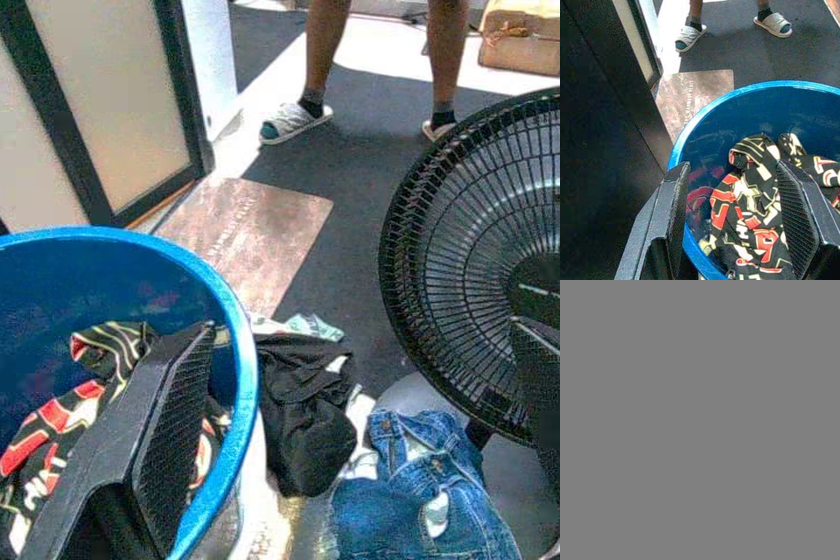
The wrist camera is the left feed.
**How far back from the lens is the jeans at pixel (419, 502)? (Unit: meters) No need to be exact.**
Estimated at 0.61 m.

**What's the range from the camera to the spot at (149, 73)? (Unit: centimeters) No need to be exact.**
104 cm.

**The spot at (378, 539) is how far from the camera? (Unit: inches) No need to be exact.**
I'd say 24 in.

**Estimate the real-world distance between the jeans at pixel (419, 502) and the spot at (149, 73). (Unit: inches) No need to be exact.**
Somewhere around 38 in.

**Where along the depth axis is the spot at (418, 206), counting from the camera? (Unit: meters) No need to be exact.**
The depth is 0.44 m.

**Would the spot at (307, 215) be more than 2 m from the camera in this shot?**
No.

